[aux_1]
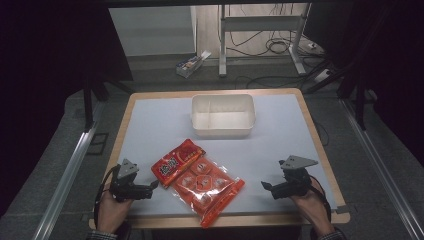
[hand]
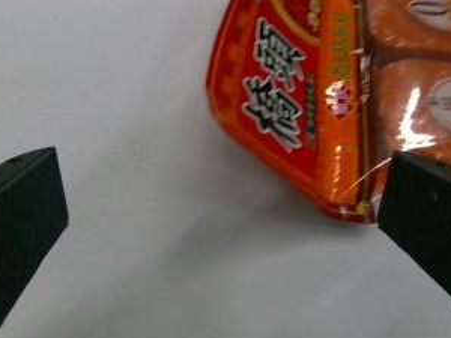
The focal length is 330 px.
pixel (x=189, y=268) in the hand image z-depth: 13.6 cm
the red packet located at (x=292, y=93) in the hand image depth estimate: 15.0 cm
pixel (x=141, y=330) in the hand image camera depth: 12.2 cm
